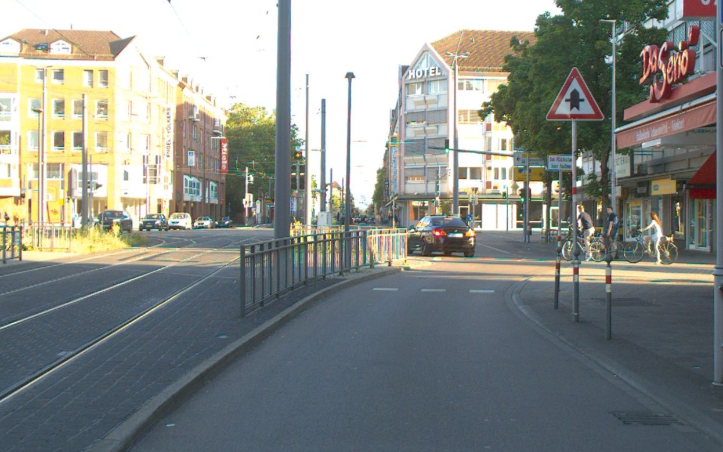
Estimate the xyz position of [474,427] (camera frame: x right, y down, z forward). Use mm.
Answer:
(839, 1423, 6911)

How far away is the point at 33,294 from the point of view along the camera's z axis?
1668 cm

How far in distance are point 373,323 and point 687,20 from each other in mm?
8096

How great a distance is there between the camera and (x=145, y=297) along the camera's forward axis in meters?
16.2

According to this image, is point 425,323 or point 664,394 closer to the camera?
point 664,394

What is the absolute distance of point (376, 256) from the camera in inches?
956

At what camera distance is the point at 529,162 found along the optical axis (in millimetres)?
58198

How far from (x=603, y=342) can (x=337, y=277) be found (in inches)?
400

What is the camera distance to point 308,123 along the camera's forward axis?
3582cm

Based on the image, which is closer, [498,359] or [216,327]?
[498,359]

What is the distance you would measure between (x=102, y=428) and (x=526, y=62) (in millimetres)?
42463

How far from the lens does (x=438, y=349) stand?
11.0m

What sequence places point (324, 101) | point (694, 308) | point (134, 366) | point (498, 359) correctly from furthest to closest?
point (324, 101), point (694, 308), point (498, 359), point (134, 366)

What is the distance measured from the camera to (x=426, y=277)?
22.8 m

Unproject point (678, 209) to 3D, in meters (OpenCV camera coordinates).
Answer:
(15.41, -0.77, 45.00)

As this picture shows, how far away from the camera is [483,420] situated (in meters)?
7.11

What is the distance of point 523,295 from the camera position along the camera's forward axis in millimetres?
17928

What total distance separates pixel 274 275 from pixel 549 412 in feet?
27.2

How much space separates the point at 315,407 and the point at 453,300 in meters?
9.97

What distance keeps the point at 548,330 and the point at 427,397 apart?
5.25 metres

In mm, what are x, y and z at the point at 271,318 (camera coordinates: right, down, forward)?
(-1221, 1199, 12897)

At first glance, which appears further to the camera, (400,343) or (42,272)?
(42,272)

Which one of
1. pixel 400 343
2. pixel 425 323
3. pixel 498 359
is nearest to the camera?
pixel 498 359
